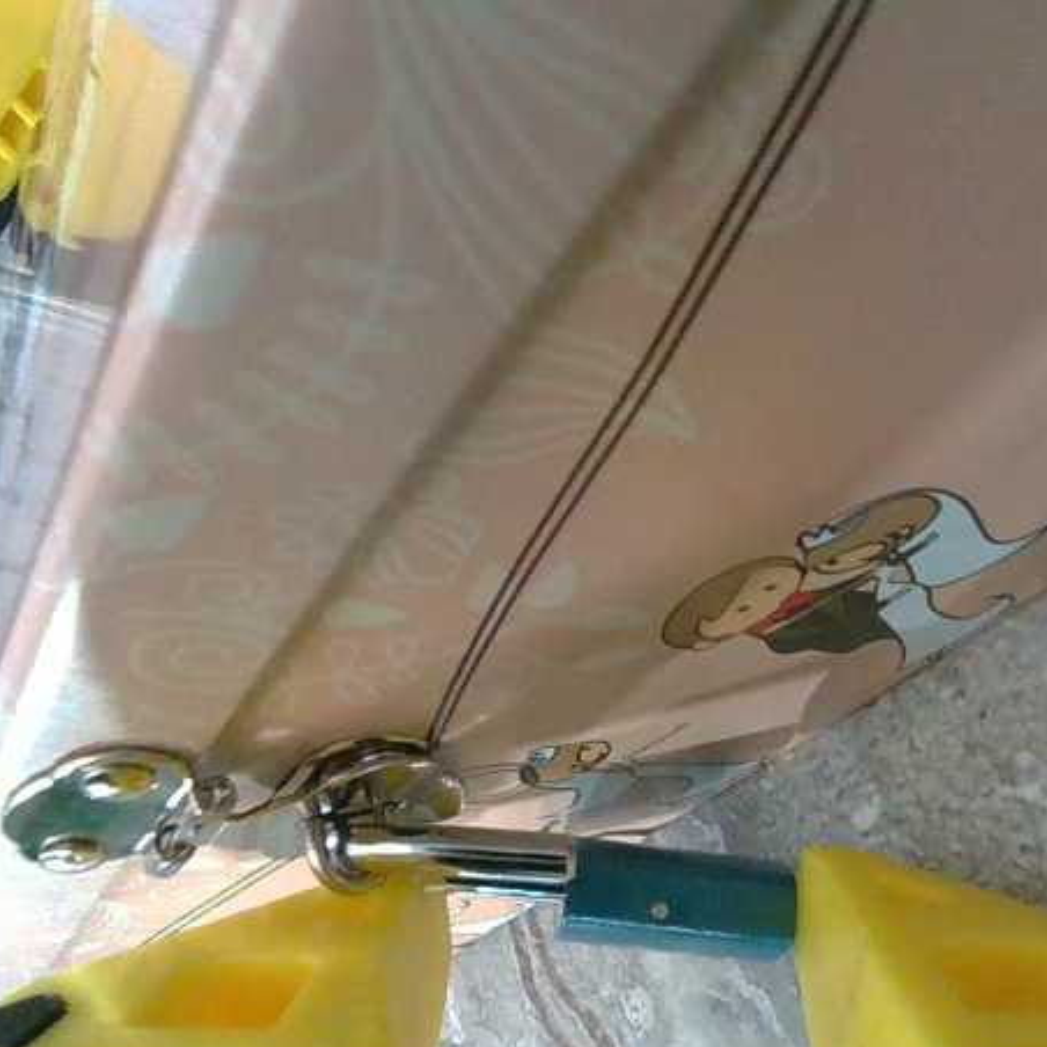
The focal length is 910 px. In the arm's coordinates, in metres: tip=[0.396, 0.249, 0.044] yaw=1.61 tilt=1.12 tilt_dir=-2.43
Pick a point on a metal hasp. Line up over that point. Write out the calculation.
Metal hasp: at (360, 800)
Where the gripper would land: (622, 899)
Gap right in the picture ≈ -0.004 m
Gap up in the picture ≈ 0.009 m
Picture right, in the arm's axes = (cos(yaw), sin(yaw)) = (cos(1.61), sin(1.61)) = (-0.039, 0.999)
Picture up, in the arm's axes = (-sin(yaw), cos(yaw)) = (-0.999, -0.039)
Move = gap right · picture right + gap up · picture up = -0.004 · (-0.039, 0.999) + 0.009 · (-0.999, -0.039) = (-0.009, -0.004) m
Target = tip + move = (0.396, 0.249) + (-0.009, -0.004) = (0.387, 0.245) m
Length of the move = √((-0.009)² + (-0.004)²) = 0.010 m
Lined up already (within 0.02 m)? 0.010 < 0.02, so yes
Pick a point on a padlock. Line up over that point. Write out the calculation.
Padlock: at (679, 899)
Where the gripper would land: (622, 899)
Gap right in the picture ≈ 0.006 m
Gap up in the picture ≈ 0.000 m
Picture right, in the arm's axes = (cos(yaw), sin(yaw)) = (cos(1.61), sin(1.61)) = (-0.039, 0.999)
Picture up, in the arm's axes = (-sin(yaw), cos(yaw)) = (-0.999, -0.039)
Move = gap right · picture right + gap up · picture up = 0.006 · (-0.039, 0.999) + 0.000 · (-0.999, -0.039) = (0.000, 0.006) m
Target = tip + move = (0.396, 0.249) + (0.000, 0.006) = (0.396, 0.255) m
Length of the move = √(0.000² + 0.006²) = 0.006 m
Lined up already (within 0.02 m)? 0.006 < 0.02, so yes
